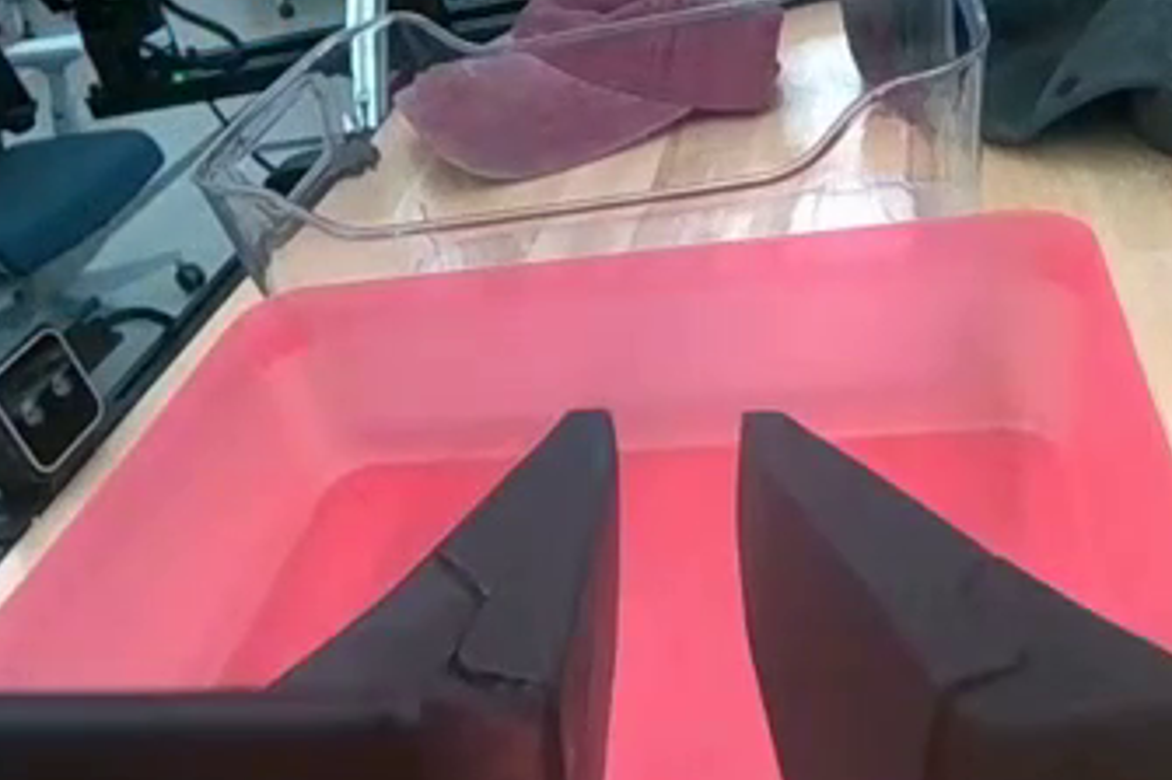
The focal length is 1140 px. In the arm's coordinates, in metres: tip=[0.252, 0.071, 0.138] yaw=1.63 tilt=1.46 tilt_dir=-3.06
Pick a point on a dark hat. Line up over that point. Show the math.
Dark hat: at (1159, 26)
Where the gripper would land: below the image
Gap right in the image ~ 0.208 m
Gap up in the image ~ 0.360 m
Image right, in the arm's axes = (cos(yaw), sin(yaw)) = (cos(1.63), sin(1.63)) = (-0.059, 0.998)
Image up, in the arm's axes = (-sin(yaw), cos(yaw)) = (-0.998, -0.059)
Move = gap right * image right + gap up * image up = 0.208 * (-0.059, 0.998) + 0.360 * (-0.998, -0.059) = (-0.372, 0.186) m
Goal = tip + move = (0.252, 0.071) + (-0.372, 0.186) = (-0.120, 0.257) m
Distance to move = sqrt((-0.372)**2 + 0.186**2) = 0.416 m
Lined up before the move (within 0.02 m)? 0.416 >= 0.02, so no
